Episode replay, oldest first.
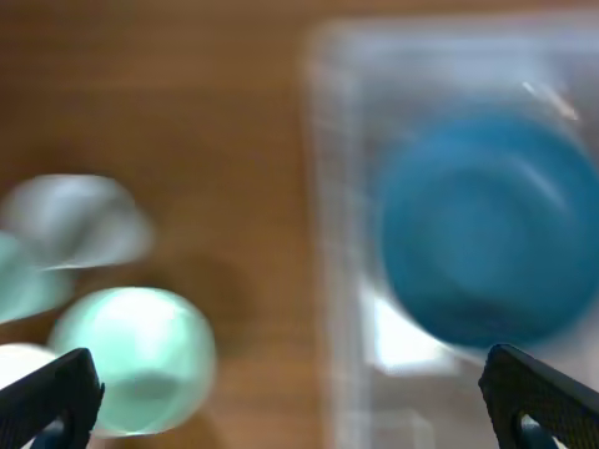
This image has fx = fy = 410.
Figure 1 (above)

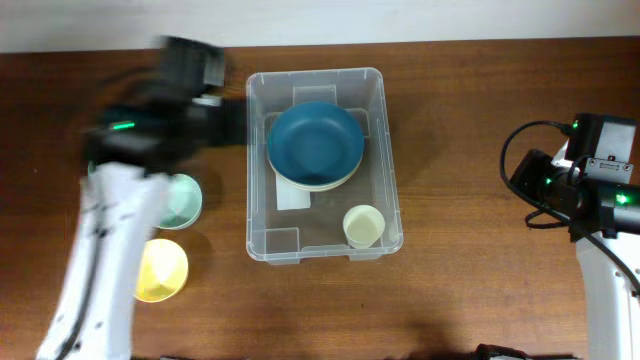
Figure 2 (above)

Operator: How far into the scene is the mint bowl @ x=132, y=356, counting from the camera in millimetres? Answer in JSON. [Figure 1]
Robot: {"result_mm": 380}
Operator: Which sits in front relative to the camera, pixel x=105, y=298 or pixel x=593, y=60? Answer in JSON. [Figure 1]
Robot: {"result": "pixel x=105, y=298"}
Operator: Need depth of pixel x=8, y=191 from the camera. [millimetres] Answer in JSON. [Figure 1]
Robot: {"result_mm": 413}
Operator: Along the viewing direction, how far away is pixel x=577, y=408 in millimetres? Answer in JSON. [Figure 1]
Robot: {"result_mm": 66}
